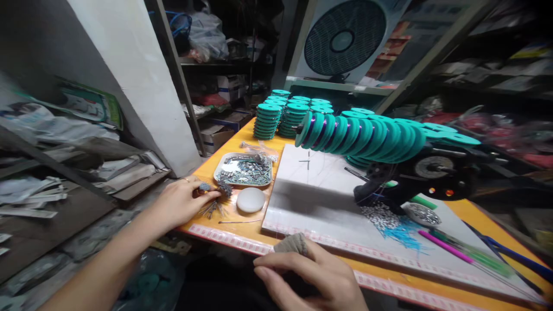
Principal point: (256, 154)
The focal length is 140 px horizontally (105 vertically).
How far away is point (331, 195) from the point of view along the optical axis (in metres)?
0.303

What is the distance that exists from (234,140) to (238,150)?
2.92 inches

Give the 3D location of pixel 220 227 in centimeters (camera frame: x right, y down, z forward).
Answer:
(-6.2, 16.7, 23.6)

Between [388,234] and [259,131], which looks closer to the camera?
[388,234]

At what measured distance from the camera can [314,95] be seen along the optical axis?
3.047ft

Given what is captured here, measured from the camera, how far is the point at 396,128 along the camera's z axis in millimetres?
183

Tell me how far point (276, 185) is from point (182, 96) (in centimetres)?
89.5

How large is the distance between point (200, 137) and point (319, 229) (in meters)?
1.075

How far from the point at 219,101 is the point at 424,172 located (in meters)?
1.227

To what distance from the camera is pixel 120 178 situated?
783 millimetres

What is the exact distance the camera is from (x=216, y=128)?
4.142 ft

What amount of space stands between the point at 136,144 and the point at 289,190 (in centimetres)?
96.0

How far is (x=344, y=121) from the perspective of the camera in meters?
0.261

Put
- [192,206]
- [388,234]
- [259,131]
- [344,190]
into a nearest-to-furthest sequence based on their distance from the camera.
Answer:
[192,206] < [388,234] < [344,190] < [259,131]

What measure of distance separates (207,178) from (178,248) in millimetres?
445

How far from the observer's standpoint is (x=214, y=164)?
1.197ft

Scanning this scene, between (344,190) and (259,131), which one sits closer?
(344,190)

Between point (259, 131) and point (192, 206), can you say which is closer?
point (192, 206)

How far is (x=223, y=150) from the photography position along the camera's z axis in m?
0.425

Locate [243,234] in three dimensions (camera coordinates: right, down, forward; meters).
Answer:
(-0.022, 0.178, 0.229)

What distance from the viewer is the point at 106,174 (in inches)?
27.08

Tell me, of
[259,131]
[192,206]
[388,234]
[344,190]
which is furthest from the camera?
[259,131]

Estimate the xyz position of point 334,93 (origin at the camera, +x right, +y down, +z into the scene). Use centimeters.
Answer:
(51.1, -53.2, 90.1)
